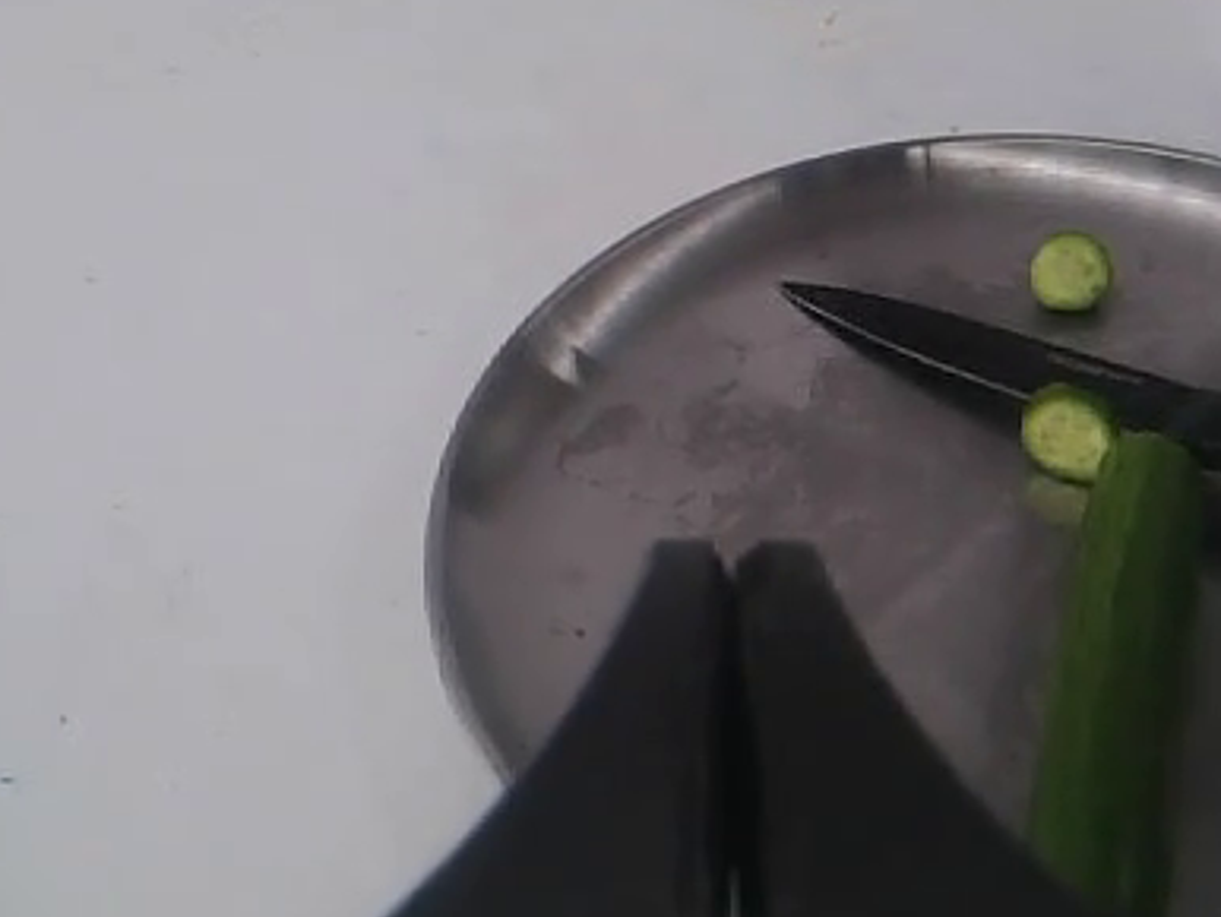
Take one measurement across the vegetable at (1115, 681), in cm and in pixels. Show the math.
True size ≈ 2.3 cm
Endpoints: (1051, 676), (1184, 688)
Apparent size = sqrt((1184 - 1051)^2 + (688 - 676)^2) = 134 px
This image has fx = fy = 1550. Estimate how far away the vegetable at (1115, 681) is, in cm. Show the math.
Distance = focal length * true size / apparent size = 1550 * 2.3 / 134 = 26.6 cm
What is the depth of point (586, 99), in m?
0.51
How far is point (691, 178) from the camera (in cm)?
46.5
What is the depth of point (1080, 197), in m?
0.42
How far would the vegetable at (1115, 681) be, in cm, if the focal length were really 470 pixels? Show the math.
Distance = focal length * true size / apparent size = 470 * 2.3 / 134 = 8.1 cm
